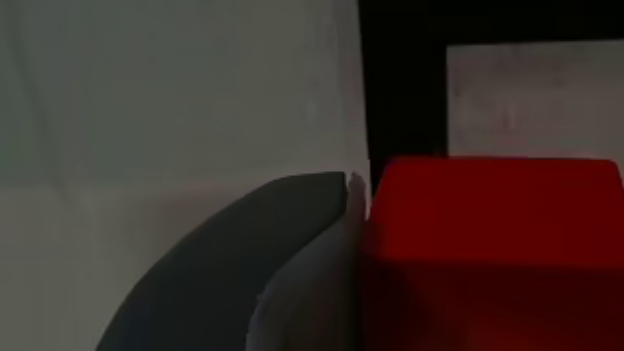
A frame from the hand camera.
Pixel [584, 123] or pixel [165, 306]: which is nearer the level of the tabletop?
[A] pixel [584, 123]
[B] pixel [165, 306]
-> [A]
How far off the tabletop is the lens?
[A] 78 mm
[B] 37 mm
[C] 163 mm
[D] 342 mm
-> [C]
